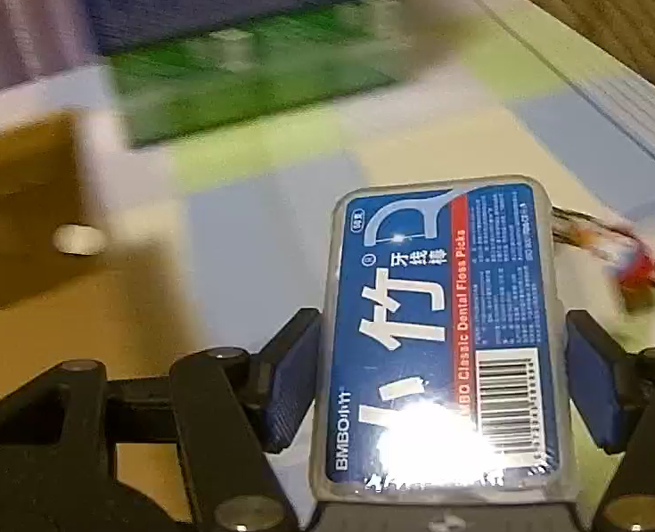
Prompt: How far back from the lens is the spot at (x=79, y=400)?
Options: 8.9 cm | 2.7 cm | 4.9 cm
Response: 8.9 cm

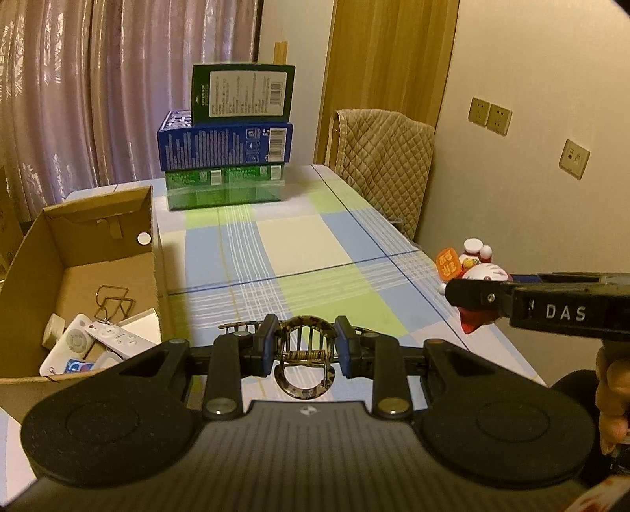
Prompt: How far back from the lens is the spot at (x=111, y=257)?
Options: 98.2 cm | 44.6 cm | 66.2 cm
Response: 44.6 cm

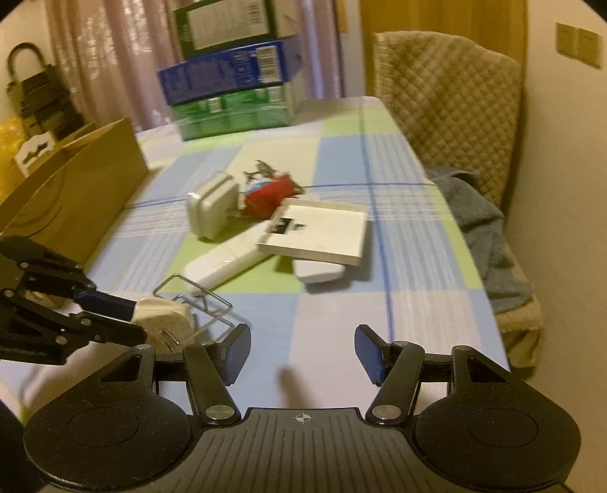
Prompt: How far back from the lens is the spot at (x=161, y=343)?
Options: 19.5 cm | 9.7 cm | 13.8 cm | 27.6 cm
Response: 19.5 cm

